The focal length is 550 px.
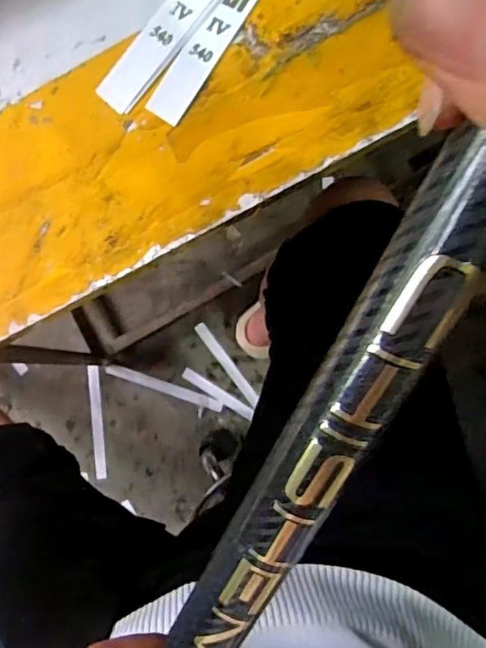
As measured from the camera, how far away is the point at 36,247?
0.276 metres

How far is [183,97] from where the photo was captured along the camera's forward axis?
28.3cm

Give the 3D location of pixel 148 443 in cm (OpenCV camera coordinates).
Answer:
(-18.0, 22.1, 98.0)

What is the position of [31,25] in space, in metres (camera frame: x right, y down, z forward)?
(-0.115, -0.159, 0.286)

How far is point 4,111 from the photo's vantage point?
28.2 cm

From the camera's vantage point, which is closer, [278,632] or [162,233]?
[162,233]

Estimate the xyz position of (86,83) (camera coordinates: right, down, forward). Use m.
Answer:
(-0.084, -0.126, 0.284)

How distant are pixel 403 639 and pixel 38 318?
290 millimetres

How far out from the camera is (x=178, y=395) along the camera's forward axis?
0.979 metres

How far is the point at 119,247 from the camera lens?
0.276 metres

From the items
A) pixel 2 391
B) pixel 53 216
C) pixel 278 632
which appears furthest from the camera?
pixel 2 391

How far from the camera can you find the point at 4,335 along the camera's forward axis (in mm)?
271

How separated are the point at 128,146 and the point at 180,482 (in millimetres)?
795

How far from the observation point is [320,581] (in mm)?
364

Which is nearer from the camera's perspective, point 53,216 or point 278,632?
point 53,216

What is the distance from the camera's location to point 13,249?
275mm

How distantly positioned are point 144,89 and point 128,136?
0.082ft

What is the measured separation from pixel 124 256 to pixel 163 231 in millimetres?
24

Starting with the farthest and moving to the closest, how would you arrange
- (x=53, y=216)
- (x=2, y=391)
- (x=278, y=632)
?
(x=2, y=391) > (x=278, y=632) > (x=53, y=216)

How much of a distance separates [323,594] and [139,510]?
0.688m

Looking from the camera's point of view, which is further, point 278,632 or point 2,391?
point 2,391

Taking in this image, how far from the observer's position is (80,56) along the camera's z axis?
0.287 metres

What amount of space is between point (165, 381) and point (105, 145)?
0.736 meters
